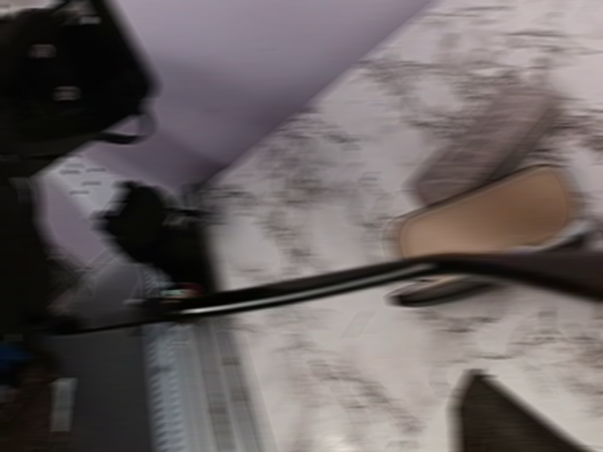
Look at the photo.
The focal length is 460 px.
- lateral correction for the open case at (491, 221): Right
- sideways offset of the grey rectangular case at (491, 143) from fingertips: 216 millimeters right
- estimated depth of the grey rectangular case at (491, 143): 378 millimeters
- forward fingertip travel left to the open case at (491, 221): 225 millimeters
